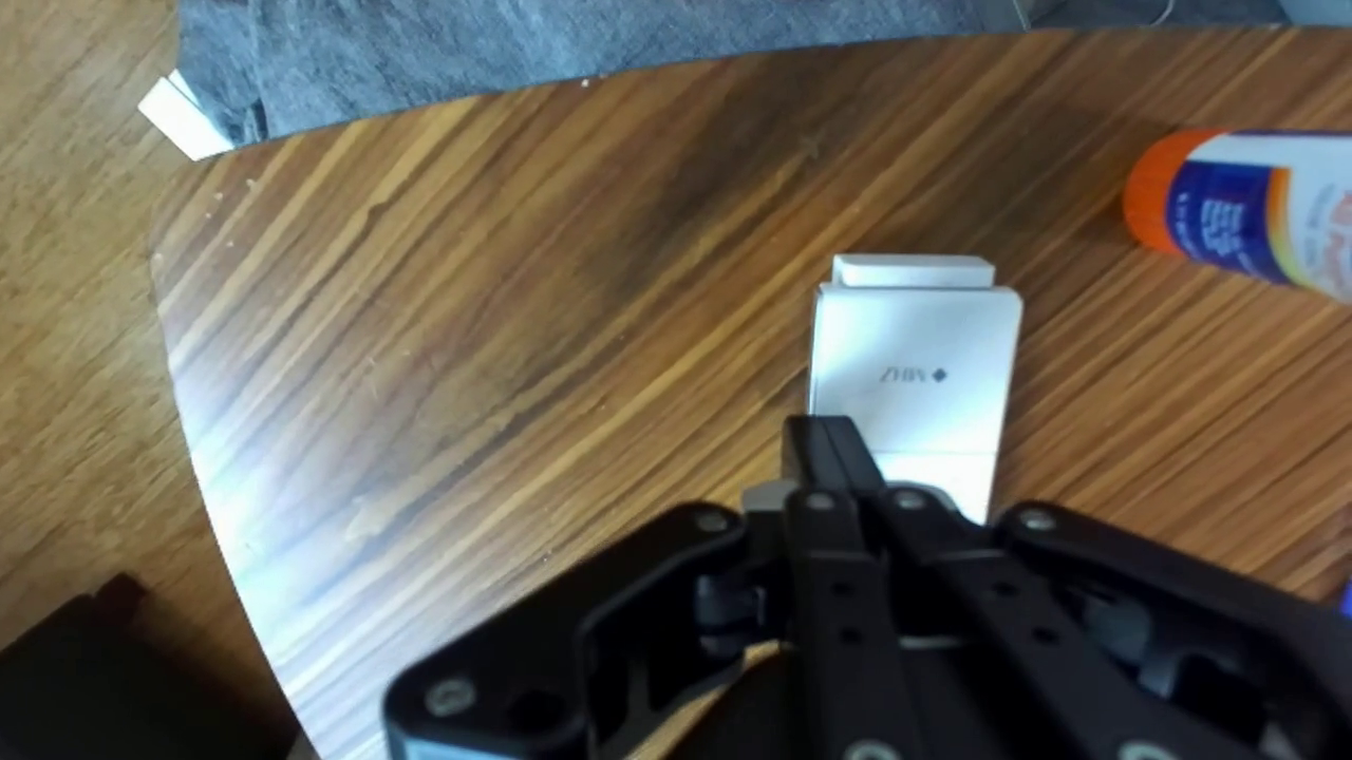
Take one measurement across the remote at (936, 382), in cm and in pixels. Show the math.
Real size ≈ 4.4 cm
Edges: (810, 360), (1008, 395)
Apparent size = √((1008 − 810)² + (395 − 360)²) = 201 px
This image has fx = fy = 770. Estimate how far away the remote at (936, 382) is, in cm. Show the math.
Distance = focal length × real size ÷ apparent size = 770 × 4.4 ÷ 201 = 16.9 cm
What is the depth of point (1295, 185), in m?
0.12
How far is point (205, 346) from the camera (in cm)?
18.7
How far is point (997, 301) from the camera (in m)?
0.16
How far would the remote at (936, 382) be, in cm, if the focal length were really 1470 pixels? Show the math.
Distance = focal length × real size ÷ apparent size = 1470 × 4.4 ÷ 201 = 32.2 cm
